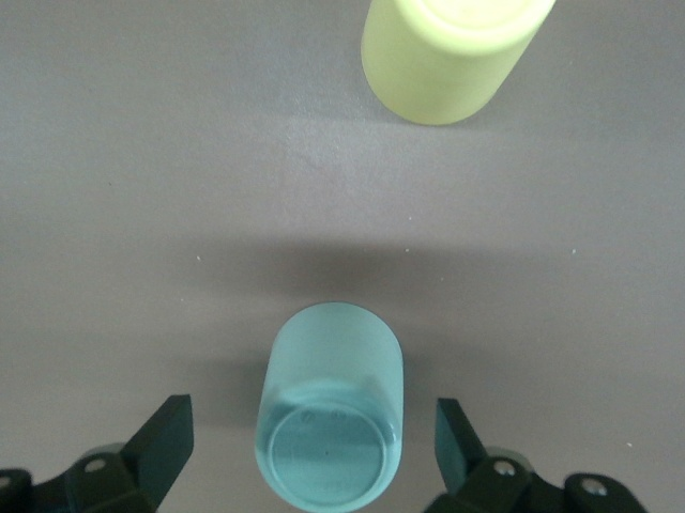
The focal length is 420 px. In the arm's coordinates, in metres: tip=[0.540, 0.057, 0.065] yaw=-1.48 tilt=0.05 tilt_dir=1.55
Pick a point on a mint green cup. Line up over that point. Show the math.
Mint green cup: pixel (330, 412)
Spot straight below the gripper: (317, 408)
Error right in the picture: about 0.007 m
Error up in the picture: about 0.005 m
Picture right, in the arm's axes = (cos(yaw), sin(yaw)) = (cos(-1.48), sin(-1.48)) = (0.091, -0.996)
Picture up, in the arm's axes = (-sin(yaw), cos(yaw)) = (0.996, 0.091)
Move = error right * picture right + error up * picture up = 0.007 * (0.091, -0.996) + 0.005 * (0.996, 0.091) = (0.006, -0.007) m
Target = tip + move = (0.540, 0.057) + (0.006, -0.007) = (0.546, 0.050) m
Distance to move = sqrt(0.006^2 + (-0.007)^2) = 0.009 m
Lined up already (within 0.02 m)? 0.009 < 0.02, so yes
